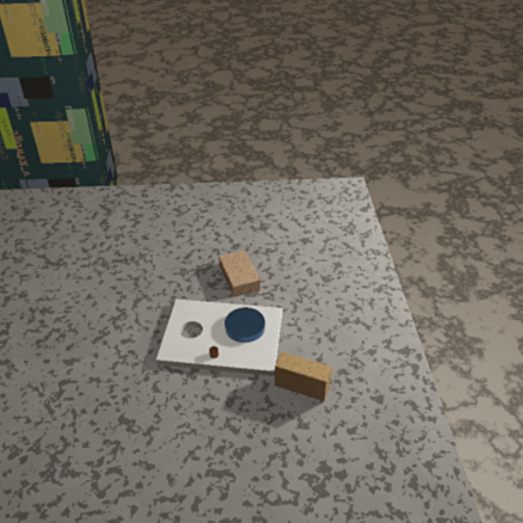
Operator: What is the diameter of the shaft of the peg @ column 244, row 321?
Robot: approximately 5.4 cm
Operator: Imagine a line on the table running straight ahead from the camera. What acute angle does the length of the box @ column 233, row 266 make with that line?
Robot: approximately 20°
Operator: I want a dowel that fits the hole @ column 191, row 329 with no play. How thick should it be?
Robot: approximately 3.1 cm
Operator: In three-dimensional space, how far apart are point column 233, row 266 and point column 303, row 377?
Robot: approximately 22.7 cm
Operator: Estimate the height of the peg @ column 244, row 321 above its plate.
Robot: approximately 1.1 cm
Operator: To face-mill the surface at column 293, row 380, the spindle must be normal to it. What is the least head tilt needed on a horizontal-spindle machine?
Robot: approximately 0°
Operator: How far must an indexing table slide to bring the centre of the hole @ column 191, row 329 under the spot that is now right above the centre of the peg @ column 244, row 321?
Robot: approximately 7.2 cm
